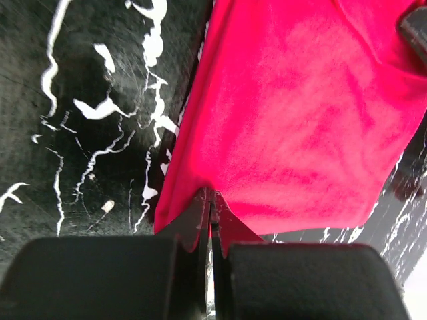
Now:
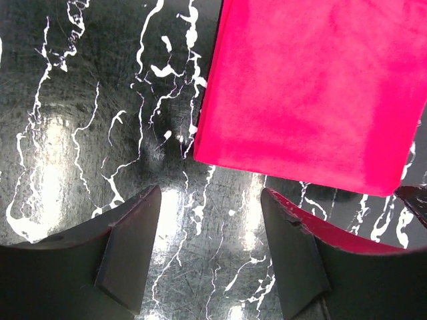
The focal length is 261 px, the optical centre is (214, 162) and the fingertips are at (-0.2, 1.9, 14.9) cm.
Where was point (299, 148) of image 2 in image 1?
[288, 202]
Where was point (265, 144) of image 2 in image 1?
[249, 204]
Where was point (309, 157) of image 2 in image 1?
[296, 211]
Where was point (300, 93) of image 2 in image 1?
[300, 135]
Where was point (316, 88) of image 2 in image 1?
[319, 128]
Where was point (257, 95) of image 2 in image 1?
[250, 144]
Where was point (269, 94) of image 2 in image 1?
[265, 141]
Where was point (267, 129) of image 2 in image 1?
[254, 186]
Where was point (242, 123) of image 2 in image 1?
[224, 182]
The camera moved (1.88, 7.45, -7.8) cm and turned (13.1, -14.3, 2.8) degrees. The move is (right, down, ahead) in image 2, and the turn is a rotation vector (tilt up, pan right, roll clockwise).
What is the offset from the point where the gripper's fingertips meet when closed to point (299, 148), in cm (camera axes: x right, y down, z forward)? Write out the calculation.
Match in image 1: (288, 202)
Lens distortion: small
Without the rotation = (288, 202) rotated by (-13.1, 14.3, -2.8) degrees = (378, 269)
Shift in y = 269 - 148 = 121 px
Pixels from centre = 269 - 162 = 107 px
Depth = (focal length * move down - pixels from centre * move ahead) / shift = (261 * 7.45 - 107 * (-7.8)) / 121 = (1944.45 - (-834.6)) / 121 = 2779.05 / 121 = 23.0 cm
Right of the camera = (x - centre x) * depth / focal length = (299 - 214) * 23.0 / 261 = 7.5 cm
Down from the camera = (y - centre y) * depth / focal length = (148 - 162) * 23.0 / 261 = -1.2 cm
From the fingertips = (right, down, depth) - fingertips = (7.5, -1.2, 23.0) - (-0.2, 1.9, 14.9) = (7.7, -3.1, 8.1) cm
Would the fingertips close on that exact spot? no
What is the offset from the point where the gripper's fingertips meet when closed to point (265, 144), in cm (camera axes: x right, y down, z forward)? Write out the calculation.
Match in image 1: (249, 204)
Lens distortion: small
Without the rotation = (249, 204) rotated by (-13.1, 14.3, -2.8) degrees = (328, 271)
Shift in y = 271 - 144 = 127 px
Pixels from centre = 271 - 162 = 109 px
Depth = (focal length * move down - pixels from centre * move ahead) / shift = (261 * 7.45 - 109 * (-7.8)) / 127 = (1944.45 - (-850.2)) / 127 = 2794.65 / 127 = 22.0 cm
Right of the camera = (x - centre x) * depth / focal length = (265 - 214) * 22.0 / 261 = 4.3 cm
Down from the camera = (y - centre y) * depth / focal length = (144 - 162) * 22.0 / 261 = -1.5 cm
From the fingertips = (right, down, depth) - fingertips = (4.3, -1.5, 22.0) - (-0.2, 1.9, 14.9) = (4.5, -3.4, 7.1) cm
Would the fingertips close on that exact spot? no
